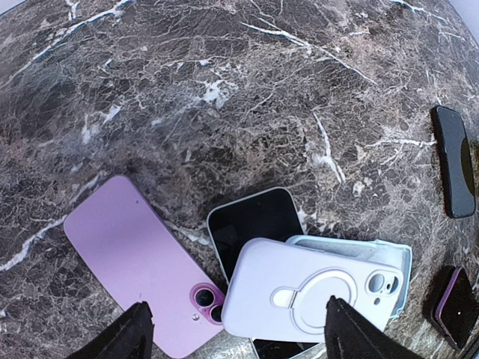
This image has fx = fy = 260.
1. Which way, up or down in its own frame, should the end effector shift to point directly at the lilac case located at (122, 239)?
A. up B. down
B.
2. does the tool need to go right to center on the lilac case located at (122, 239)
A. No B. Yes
A.
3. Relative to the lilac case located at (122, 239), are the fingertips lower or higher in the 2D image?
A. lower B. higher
A.
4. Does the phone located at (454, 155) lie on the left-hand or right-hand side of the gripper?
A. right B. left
A.
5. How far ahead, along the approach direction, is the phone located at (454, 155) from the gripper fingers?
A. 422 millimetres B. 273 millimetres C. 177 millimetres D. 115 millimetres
C.
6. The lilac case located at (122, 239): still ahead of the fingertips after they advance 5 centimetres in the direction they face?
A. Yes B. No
A.
